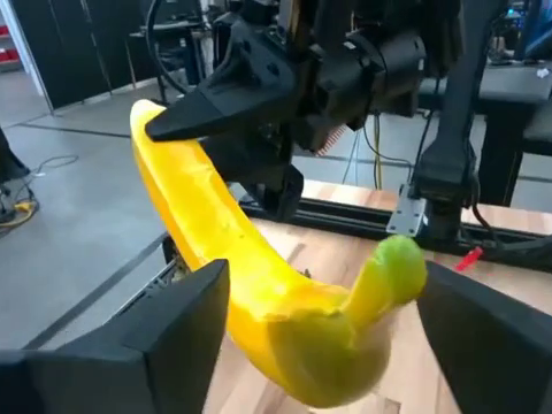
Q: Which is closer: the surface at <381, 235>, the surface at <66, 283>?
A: the surface at <381, 235>
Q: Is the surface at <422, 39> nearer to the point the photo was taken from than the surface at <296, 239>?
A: yes
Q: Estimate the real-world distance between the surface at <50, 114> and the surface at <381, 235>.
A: approx. 5.249 metres
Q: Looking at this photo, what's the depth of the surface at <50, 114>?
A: approx. 4.754 metres
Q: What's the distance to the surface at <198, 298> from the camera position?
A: approx. 0.079 metres
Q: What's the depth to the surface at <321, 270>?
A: approx. 0.587 metres
